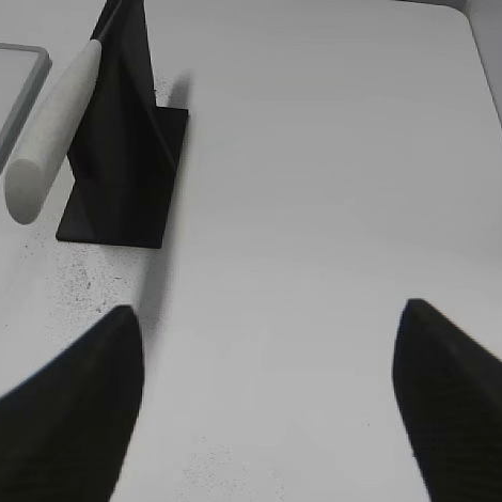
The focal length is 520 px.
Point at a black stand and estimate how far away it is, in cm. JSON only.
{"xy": [124, 152], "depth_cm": 38.3}
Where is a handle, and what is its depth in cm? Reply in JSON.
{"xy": [46, 141], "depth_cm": 25.6}
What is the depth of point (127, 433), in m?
0.107
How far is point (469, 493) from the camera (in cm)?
8.3
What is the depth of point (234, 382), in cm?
34.6
